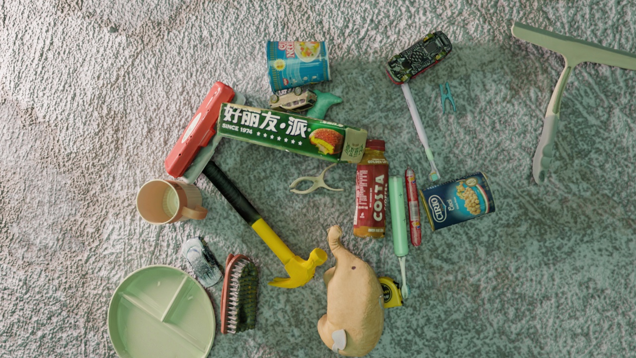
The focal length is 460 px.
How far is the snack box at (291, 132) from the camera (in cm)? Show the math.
Edges: (218, 116), (364, 148)
True span parallel to the image plane: about 26.0 cm
Span in pixels = sqrt((364 - 218)^2 + (148 - 116)^2) = 149 px
Distance = focal length * true span / span in pixels = 460 * 26.0 / 149 = 80.3 cm
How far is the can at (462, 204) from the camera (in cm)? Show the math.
Edges: (425, 210), (490, 190)
True span parallel to the image plane: about 11.7 cm
Span in pixels = sqrt((490 - 425)^2 + (210 - 190)^2) = 68 px
Distance = focal length * true span / span in pixels = 460 * 11.7 / 68 = 79.1 cm
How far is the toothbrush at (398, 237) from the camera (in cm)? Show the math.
Edges: (394, 176), (405, 299)
True span parallel to the image plane: about 22.4 cm
Span in pixels = sqrt((405 - 394)^2 + (299 - 176)^2) = 123 px
Distance = focal length * true span / span in pixels = 460 * 22.4 / 123 = 83.8 cm
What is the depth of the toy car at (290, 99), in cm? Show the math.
Edges: (270, 108), (315, 94)
True span parallel to the image plane: about 8.7 cm
Span in pixels = sqrt((315 - 270)^2 + (108 - 94)^2) = 47 px
Distance = focal length * true span / span in pixels = 460 * 8.7 / 47 = 85.1 cm
